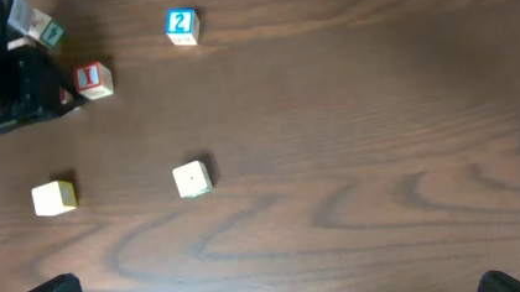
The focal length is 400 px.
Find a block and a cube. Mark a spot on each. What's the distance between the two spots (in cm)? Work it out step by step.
Block: pixel (52, 196), depth ≈ 43.0 cm
Cube: pixel (191, 175), depth ≈ 42.3 cm
Difference across the image ≈ 15.3 cm
Depth difference = 43.0 - 42.3 = 0.7 cm
Distance = √(difference across the image² + depth difference²) = √(15.3² + 0.7²) = 15.3 cm
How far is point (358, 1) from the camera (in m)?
0.470
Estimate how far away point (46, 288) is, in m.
0.084
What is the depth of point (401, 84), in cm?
45.0
